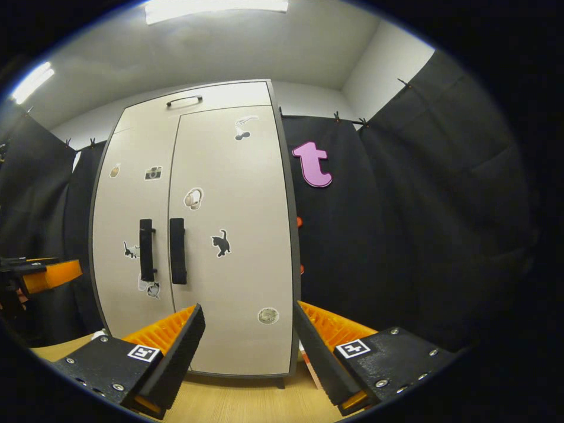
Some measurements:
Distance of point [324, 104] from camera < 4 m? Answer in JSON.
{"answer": true}
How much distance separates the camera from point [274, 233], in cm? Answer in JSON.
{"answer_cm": 37.1}
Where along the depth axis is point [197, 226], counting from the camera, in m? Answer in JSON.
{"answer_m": 0.351}
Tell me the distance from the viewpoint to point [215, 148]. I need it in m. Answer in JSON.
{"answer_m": 0.398}
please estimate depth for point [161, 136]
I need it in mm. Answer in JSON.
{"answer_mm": 397}
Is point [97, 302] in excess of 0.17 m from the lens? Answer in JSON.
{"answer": true}
